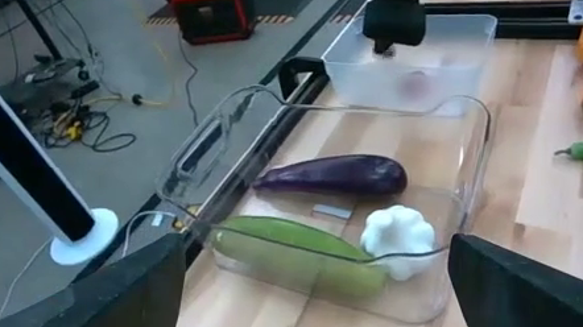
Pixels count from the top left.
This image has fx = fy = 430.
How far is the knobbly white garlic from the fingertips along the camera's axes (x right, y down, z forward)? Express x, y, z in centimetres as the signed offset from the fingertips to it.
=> (8.4, 3.0, 23.1)
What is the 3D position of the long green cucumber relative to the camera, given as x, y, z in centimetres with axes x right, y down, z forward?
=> (1.4, 6.3, 35.8)
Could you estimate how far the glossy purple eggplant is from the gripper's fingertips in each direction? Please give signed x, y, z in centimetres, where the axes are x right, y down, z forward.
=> (4.2, -2.2, 31.6)
